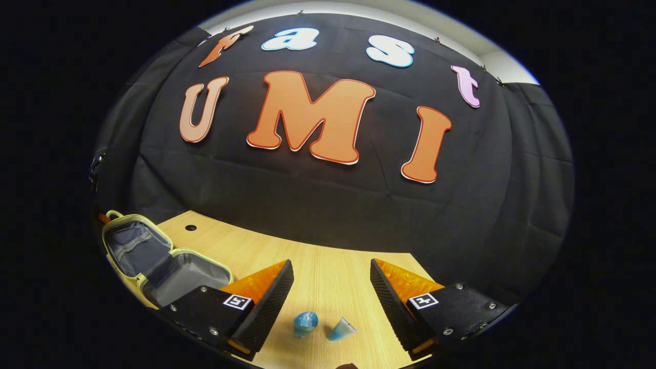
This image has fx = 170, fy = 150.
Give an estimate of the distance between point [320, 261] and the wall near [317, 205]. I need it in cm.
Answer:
21.5
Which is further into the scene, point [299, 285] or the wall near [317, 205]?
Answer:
wall near [317, 205]
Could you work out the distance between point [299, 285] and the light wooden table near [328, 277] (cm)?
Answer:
9.9
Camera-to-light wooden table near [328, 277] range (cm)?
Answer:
46.1
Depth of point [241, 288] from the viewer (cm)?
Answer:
8.7
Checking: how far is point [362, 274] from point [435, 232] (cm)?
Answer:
34.5
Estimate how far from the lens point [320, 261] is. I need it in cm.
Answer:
53.9
